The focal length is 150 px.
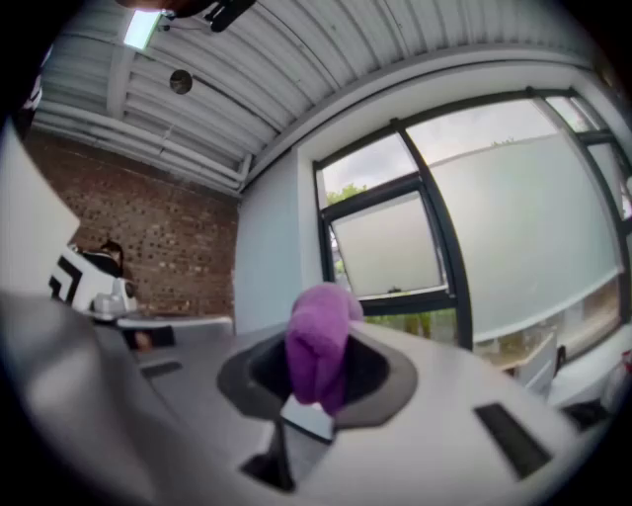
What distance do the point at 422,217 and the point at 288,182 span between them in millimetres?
1129

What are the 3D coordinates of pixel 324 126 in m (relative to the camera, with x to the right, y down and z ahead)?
(0.046, -1.132, 1.146)

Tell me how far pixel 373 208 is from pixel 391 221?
178mm

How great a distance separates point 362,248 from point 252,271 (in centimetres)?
101.2

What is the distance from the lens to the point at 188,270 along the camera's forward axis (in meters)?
1.11

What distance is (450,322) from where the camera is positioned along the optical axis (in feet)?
2.23

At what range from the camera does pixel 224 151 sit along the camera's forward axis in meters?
1.37

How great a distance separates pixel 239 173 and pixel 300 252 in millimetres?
1256

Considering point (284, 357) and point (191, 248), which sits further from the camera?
point (191, 248)

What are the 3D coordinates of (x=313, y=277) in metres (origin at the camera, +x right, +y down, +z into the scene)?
(-0.042, 0.207, 1.073)

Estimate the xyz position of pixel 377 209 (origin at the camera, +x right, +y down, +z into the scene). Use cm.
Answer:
(46.6, -31.8, 112.4)

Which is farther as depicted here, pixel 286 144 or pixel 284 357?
pixel 286 144

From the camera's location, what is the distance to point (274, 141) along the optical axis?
138.1cm

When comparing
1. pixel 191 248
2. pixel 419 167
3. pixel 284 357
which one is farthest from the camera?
pixel 191 248

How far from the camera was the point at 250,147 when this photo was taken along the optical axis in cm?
143.1

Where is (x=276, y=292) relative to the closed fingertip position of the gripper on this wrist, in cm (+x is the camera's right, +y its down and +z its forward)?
(-31.6, 26.9, 95.5)

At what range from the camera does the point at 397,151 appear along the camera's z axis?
3.541 feet

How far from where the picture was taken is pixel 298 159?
49.96 inches

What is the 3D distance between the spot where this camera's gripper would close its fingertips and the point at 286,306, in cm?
95.4

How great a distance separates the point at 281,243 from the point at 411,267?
3.364 ft

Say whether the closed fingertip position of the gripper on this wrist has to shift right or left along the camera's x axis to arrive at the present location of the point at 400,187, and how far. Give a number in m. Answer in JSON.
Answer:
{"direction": "right", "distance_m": 0.575}

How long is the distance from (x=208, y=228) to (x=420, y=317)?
2.02m

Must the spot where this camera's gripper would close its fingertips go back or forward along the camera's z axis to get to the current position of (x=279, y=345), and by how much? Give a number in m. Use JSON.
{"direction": "back", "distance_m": 0.031}

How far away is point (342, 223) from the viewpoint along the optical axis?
1304mm

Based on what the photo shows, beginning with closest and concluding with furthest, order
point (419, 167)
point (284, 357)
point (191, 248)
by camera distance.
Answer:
point (284, 357), point (419, 167), point (191, 248)

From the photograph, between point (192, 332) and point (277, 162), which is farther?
point (277, 162)

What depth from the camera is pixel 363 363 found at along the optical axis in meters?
0.07
